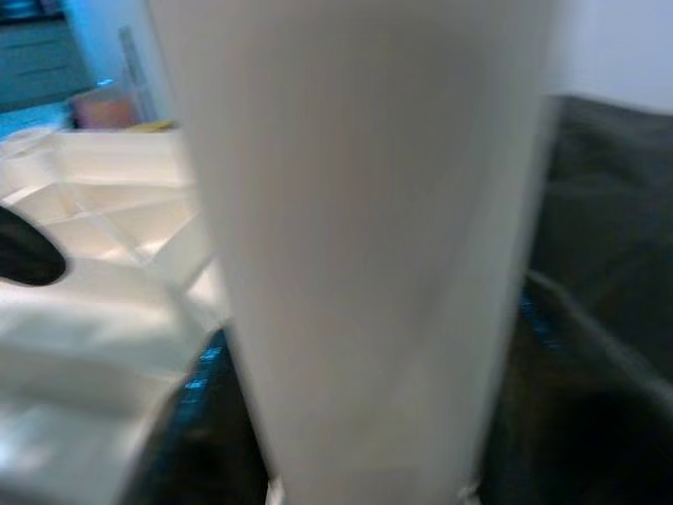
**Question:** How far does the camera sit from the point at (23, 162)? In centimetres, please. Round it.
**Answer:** Roughly 29 centimetres

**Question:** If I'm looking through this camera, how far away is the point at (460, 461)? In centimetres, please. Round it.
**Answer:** Roughly 6 centimetres

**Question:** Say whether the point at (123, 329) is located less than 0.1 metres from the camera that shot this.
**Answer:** No

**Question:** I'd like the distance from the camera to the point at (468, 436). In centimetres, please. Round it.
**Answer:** Roughly 6 centimetres

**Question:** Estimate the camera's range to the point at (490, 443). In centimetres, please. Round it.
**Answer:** Roughly 6 centimetres

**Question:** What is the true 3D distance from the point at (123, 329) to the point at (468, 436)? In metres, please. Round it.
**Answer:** Roughly 0.18 metres

